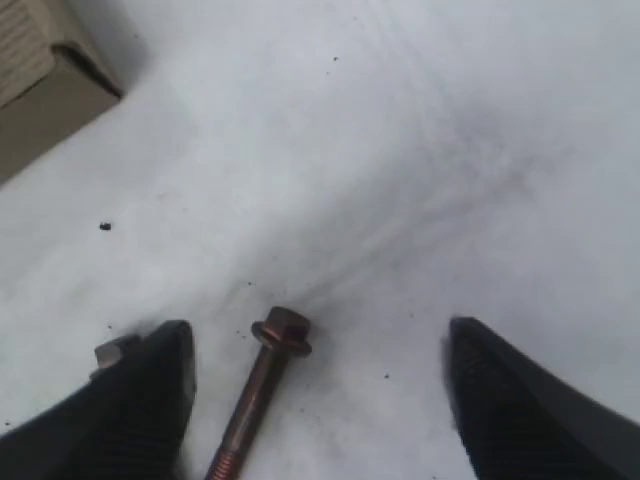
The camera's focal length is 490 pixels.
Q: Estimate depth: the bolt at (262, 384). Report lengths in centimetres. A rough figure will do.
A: 16
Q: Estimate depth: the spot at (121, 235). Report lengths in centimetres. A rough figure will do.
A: 18
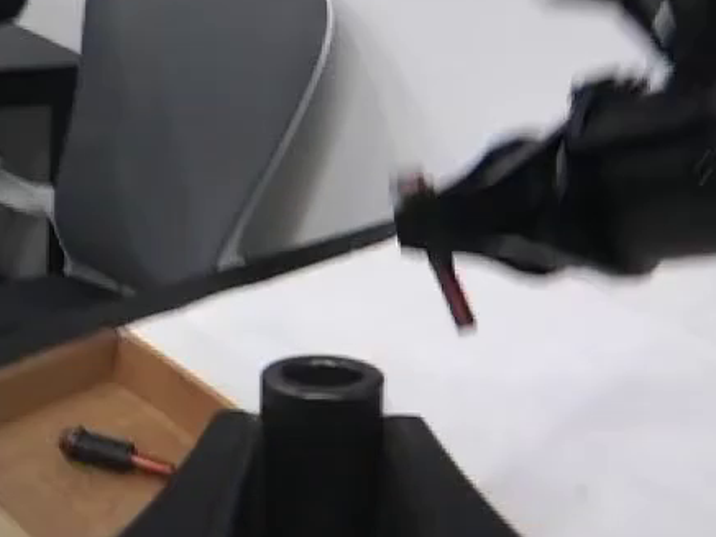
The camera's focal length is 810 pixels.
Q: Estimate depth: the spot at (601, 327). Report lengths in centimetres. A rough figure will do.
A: 77
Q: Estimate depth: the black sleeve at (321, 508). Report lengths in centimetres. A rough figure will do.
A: 11
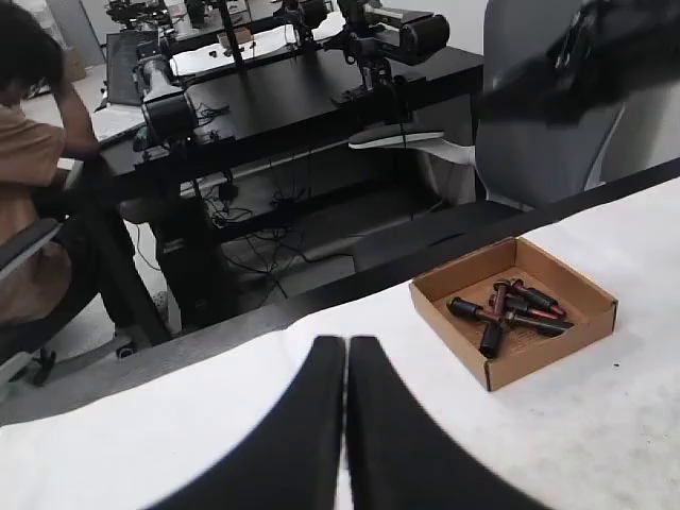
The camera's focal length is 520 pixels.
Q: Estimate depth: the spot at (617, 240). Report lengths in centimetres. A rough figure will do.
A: 65
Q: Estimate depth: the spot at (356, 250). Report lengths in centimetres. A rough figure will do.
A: 133
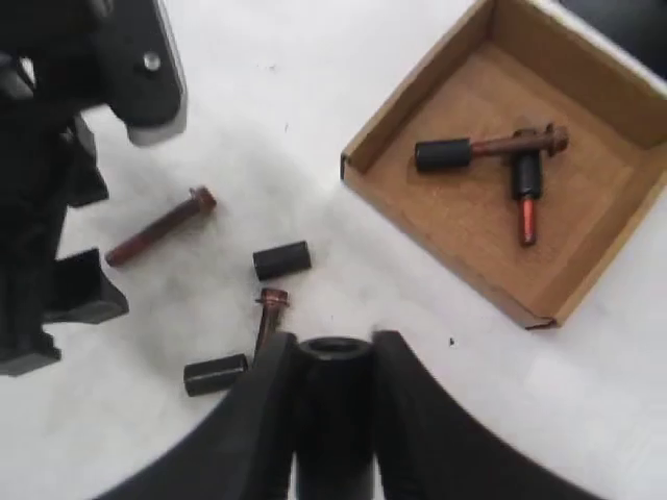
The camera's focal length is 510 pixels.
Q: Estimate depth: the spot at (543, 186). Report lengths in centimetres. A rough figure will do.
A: 34
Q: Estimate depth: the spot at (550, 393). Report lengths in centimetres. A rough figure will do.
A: 30
